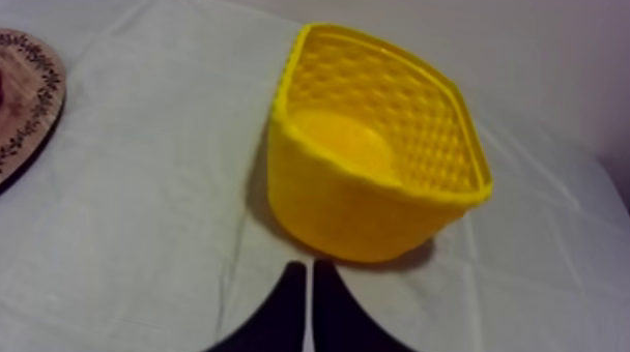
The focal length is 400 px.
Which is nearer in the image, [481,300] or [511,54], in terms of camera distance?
[481,300]

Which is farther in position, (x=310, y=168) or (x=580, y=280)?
(x=580, y=280)

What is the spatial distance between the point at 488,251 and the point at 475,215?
0.048 metres

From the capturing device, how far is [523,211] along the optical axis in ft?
1.504

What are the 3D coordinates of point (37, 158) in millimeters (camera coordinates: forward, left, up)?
(295, 246, 16)

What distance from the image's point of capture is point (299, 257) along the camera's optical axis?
318 mm

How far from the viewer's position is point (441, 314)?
32.0 cm

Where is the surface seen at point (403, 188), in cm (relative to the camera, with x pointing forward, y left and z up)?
(25.2, -5.6, -0.8)

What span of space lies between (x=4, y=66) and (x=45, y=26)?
0.406 ft

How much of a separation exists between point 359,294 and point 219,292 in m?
0.111

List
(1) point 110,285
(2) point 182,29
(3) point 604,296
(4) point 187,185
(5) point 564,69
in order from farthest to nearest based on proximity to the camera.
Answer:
(5) point 564,69 → (2) point 182,29 → (3) point 604,296 → (4) point 187,185 → (1) point 110,285

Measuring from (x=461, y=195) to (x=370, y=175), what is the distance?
2.87 inches

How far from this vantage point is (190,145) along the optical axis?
1.194ft

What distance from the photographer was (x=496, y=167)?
0.507m

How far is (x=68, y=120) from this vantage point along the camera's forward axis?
0.336 metres

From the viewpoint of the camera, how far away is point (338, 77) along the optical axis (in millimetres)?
424

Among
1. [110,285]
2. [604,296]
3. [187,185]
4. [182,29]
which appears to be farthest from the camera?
[182,29]

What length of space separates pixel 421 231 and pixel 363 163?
14.7 centimetres

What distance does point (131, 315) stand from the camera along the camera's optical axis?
241mm

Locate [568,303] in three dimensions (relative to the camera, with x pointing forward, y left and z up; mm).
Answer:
(372, -285, -144)

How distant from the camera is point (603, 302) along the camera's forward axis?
1.281 feet

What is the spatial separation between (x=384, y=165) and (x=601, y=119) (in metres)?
0.533
